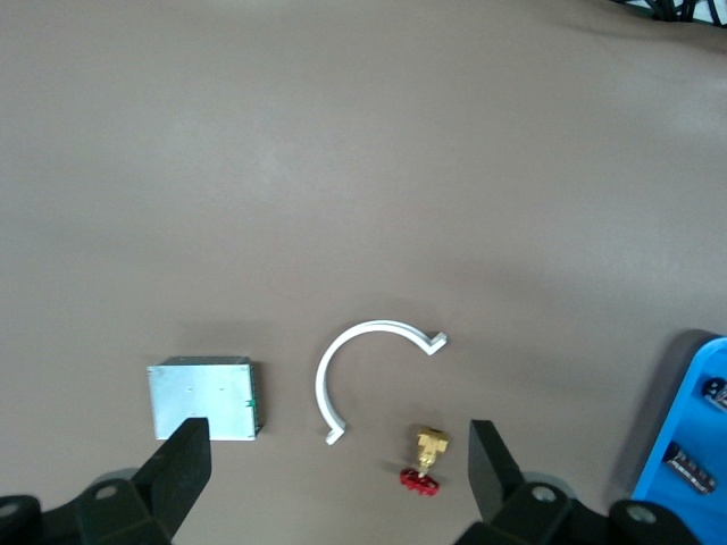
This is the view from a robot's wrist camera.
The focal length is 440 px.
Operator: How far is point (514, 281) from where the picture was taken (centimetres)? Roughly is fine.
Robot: 53 cm
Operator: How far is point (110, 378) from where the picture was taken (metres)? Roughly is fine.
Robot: 0.59 m
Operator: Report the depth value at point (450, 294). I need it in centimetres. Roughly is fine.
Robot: 54 cm
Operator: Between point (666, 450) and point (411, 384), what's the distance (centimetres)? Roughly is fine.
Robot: 31 cm
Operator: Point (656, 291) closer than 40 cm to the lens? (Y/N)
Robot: N
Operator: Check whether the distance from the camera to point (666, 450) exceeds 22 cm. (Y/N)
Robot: Y
